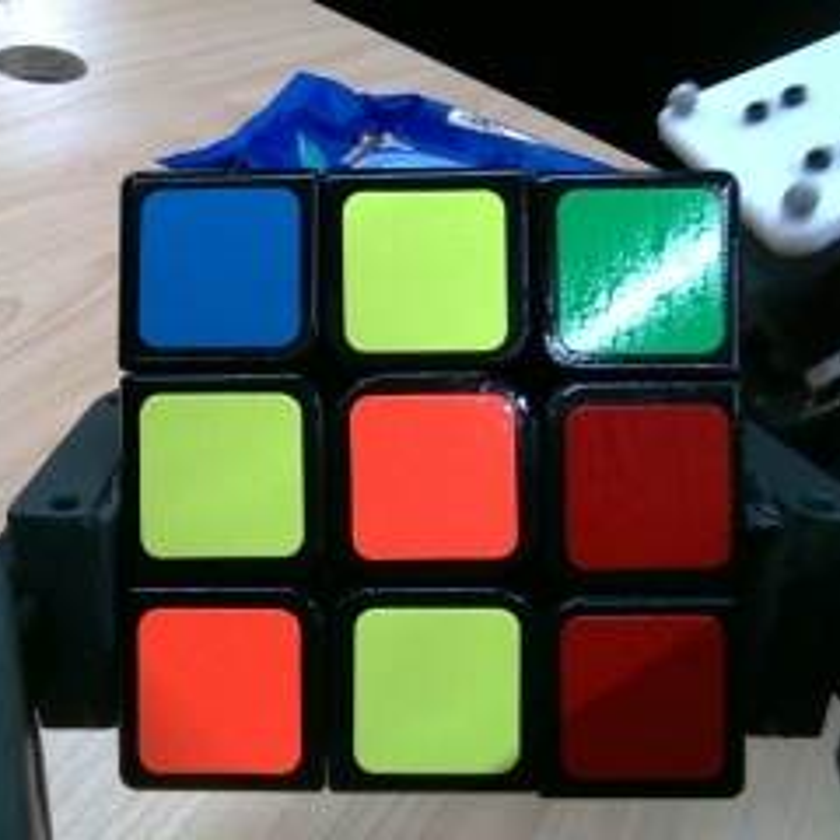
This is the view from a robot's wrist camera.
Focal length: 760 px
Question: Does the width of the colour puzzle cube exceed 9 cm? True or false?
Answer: False

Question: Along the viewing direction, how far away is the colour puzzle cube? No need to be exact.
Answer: ~8 cm

